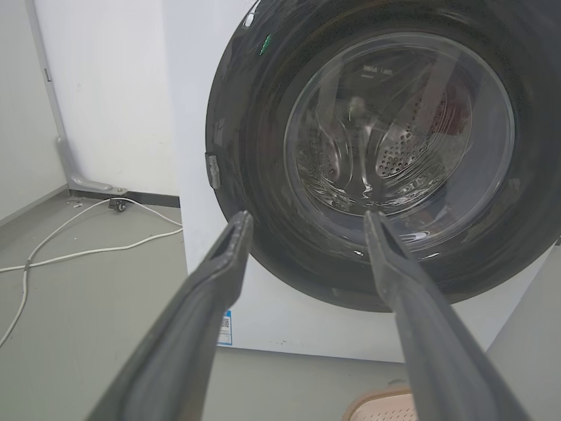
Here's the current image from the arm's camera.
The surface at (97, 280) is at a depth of 890 mm.
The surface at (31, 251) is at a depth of 988 mm.
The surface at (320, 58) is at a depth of 332 mm.
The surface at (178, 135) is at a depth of 410 mm.
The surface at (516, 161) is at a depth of 338 mm.
